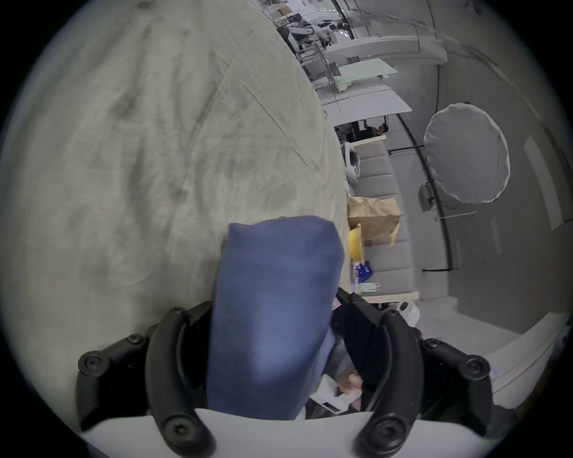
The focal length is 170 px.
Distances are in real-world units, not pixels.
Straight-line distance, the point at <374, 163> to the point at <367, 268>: 73.2 centimeters.
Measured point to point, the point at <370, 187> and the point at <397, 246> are 42.2 centimeters apart.
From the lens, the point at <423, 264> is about 445.9 centimeters away.
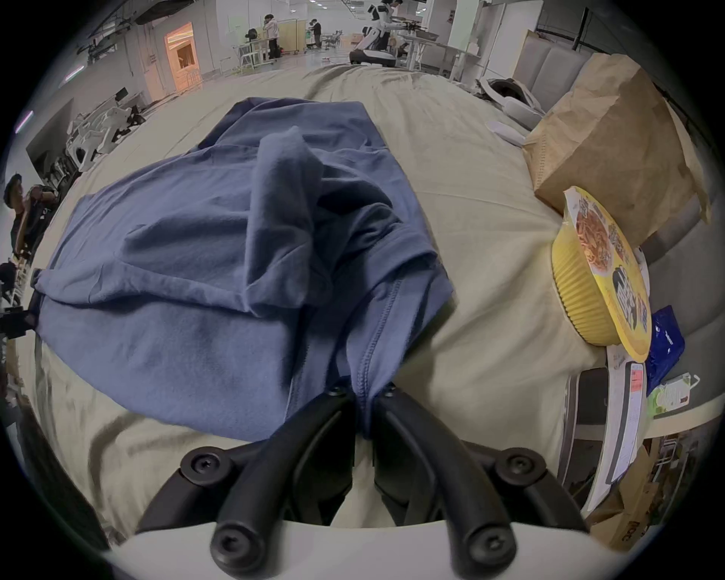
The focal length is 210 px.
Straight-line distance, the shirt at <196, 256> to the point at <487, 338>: 20.9 centimeters.
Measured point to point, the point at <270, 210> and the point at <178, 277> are 10.0 centimeters apart.
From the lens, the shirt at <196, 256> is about 12.5 centimeters away.
